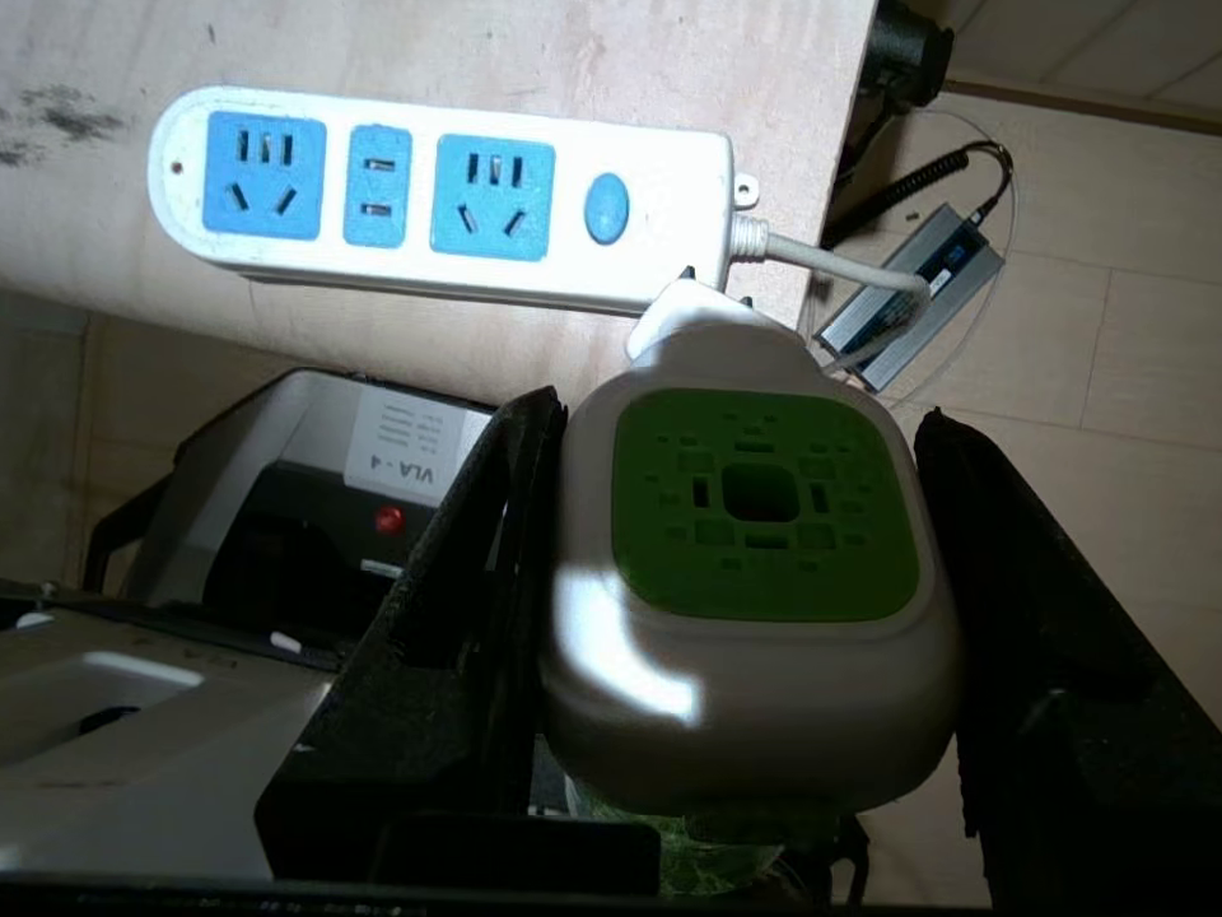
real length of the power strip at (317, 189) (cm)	17.0
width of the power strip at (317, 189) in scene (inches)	2.0
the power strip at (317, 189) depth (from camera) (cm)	23.4
